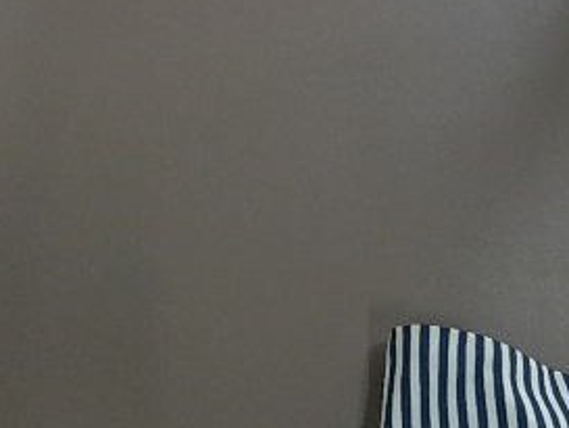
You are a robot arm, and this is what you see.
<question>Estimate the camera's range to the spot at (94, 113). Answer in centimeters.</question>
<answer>about 35.3 centimeters</answer>
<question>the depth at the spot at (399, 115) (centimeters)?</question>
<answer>about 37.0 centimeters</answer>
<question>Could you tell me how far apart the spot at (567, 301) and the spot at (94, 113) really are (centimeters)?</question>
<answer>about 18.4 centimeters</answer>
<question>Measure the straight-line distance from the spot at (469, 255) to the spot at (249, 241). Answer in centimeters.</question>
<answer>about 8.0 centimeters</answer>
